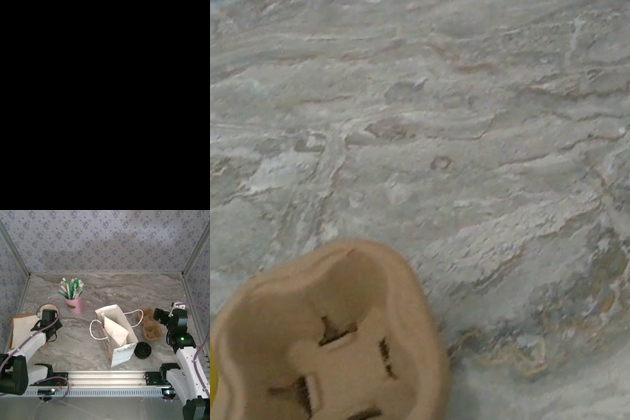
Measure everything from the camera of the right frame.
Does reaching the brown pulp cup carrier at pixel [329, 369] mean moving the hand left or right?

Left.

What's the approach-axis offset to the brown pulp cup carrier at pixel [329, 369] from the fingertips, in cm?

Approximately 11.9 centimeters.

